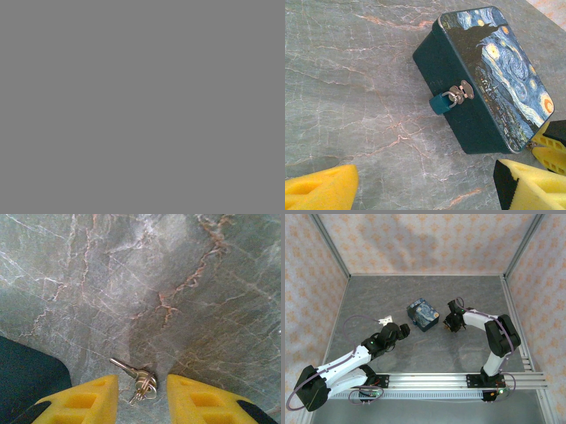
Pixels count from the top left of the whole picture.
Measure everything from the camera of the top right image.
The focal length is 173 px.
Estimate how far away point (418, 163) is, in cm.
20.5
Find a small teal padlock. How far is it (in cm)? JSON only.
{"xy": [439, 104], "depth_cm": 22.3}
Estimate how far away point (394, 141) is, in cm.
19.9
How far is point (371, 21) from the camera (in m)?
0.230
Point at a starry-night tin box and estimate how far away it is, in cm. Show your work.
Location: (496, 74)
Endpoints: (445, 12), (521, 150)
Size in pixels = √((521 − 445)² + (150 − 12)²) = 158 px
Physical size ≈ 17.3 cm
Distance from the camera = focal length × physical size ÷ size in pixels = 173 × 17.3 ÷ 158 = 18.9 cm
